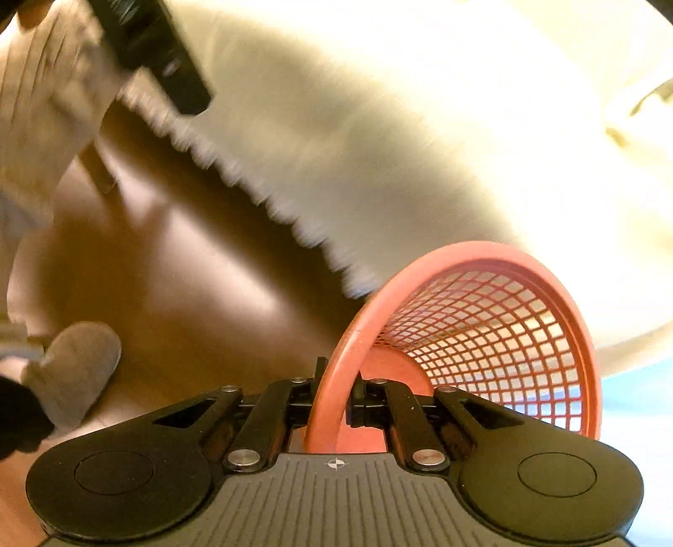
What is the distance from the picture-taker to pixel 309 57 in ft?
0.76

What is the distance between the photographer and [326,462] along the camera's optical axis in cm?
6.0

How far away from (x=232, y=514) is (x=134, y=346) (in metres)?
0.52

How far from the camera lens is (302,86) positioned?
25.5 centimetres

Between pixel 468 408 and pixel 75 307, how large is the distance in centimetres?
59.2

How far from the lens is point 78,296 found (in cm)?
45.0

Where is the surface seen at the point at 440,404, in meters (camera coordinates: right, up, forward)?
(0.036, -0.027, 0.087)

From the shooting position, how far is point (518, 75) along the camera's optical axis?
0.579ft

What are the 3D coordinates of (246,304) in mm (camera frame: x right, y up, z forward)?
(-123, 15, 547)

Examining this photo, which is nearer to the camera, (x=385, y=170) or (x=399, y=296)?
(x=399, y=296)

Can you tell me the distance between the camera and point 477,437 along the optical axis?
64 mm

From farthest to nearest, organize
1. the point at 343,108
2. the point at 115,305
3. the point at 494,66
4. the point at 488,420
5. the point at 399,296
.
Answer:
the point at 115,305 → the point at 343,108 → the point at 494,66 → the point at 399,296 → the point at 488,420

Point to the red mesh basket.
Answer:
[483, 332]

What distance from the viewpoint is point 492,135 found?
0.712ft

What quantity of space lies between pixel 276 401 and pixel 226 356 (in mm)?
457

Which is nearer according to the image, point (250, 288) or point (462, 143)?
point (462, 143)

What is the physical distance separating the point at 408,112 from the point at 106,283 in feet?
1.72

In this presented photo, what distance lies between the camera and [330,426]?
9.2 centimetres
